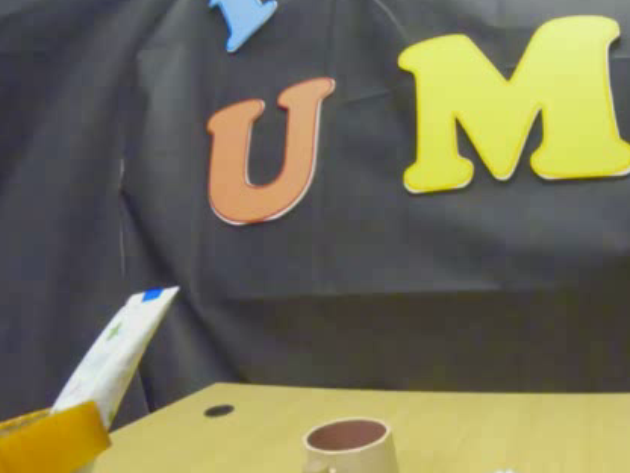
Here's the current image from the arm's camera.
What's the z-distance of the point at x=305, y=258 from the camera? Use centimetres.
91.9 centimetres
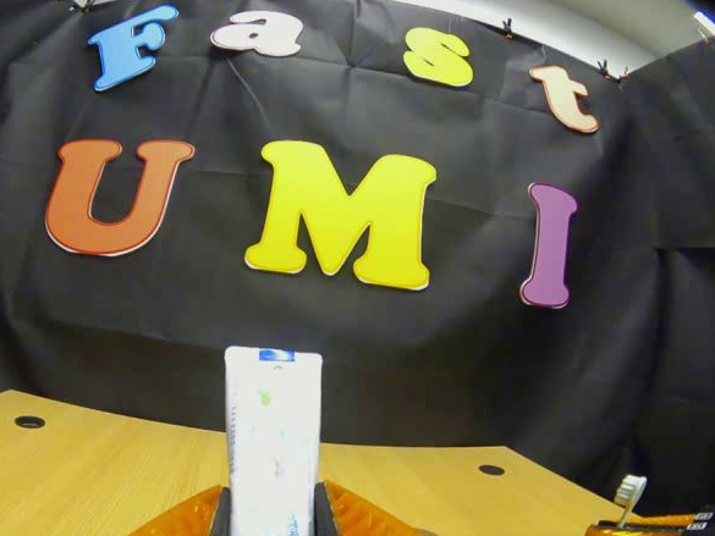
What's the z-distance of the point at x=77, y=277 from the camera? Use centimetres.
60.4 centimetres
